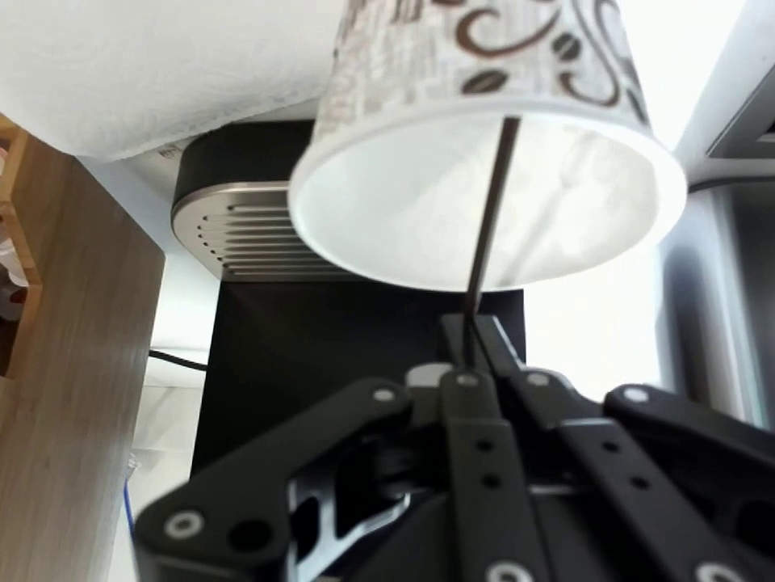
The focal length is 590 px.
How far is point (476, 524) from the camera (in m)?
0.08
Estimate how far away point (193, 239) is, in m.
0.34
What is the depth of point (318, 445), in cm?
10.3
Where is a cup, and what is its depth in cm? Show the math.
Pixel: (450, 65)
Endpoints: (310, 145), (661, 145)
Size in the image = 661 - 310 = 351 px
Actual size: about 6.6 cm
Depth = focal length * actual size / size in the image = 590 * 6.6 / 351 = 11.1 cm
